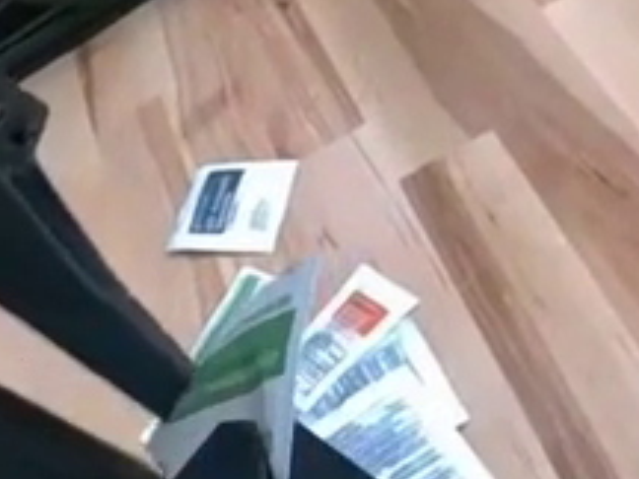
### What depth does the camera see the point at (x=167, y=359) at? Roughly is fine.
It's about 16 cm away.

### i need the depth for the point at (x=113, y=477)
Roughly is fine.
Around 16 cm.

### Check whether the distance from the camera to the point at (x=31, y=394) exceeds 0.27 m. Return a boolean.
True

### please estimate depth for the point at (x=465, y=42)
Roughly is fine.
It's 45 cm away.

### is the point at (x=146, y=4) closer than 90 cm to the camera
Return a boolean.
True

